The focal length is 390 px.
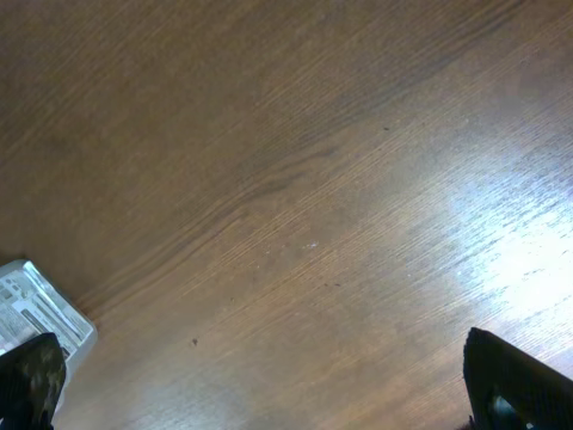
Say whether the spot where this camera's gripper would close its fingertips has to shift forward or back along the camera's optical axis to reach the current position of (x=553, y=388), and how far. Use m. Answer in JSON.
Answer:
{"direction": "back", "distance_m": 0.024}

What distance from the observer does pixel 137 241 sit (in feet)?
1.17

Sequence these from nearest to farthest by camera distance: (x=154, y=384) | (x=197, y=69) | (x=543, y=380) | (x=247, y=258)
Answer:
(x=543, y=380) → (x=197, y=69) → (x=247, y=258) → (x=154, y=384)

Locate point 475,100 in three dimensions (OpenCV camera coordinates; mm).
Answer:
(155, -94, 335)

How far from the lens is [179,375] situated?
1.288 feet

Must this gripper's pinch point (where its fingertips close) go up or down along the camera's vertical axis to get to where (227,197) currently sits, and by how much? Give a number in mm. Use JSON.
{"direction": "up", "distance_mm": 50}

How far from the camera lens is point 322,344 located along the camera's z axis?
0.39 meters

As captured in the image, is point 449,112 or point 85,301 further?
point 85,301

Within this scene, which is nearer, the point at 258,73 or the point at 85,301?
the point at 258,73

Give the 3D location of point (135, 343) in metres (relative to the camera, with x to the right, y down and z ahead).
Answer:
(-0.155, 0.131, 0.382)

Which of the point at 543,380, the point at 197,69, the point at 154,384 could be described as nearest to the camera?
the point at 543,380

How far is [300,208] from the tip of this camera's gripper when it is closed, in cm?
26.2

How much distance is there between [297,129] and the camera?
33.6 centimetres

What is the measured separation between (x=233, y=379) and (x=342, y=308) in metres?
0.13

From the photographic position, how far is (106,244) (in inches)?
14.02

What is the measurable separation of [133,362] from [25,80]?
0.29m

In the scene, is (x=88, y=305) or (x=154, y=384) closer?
(x=88, y=305)

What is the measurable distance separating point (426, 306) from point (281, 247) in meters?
0.15

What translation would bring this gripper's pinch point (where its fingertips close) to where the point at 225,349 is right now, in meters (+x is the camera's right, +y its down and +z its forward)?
(-0.053, 0.101, 0.291)

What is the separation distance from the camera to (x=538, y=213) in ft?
1.18

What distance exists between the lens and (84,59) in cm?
31.6

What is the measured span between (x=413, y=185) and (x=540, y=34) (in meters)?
0.15

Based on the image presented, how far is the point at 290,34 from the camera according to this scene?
1.041 feet

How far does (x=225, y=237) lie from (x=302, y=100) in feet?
0.46

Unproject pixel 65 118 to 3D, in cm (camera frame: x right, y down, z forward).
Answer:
(-19.8, -8.6, 32.7)

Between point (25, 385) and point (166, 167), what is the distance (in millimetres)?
288

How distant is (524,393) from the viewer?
7.4 cm
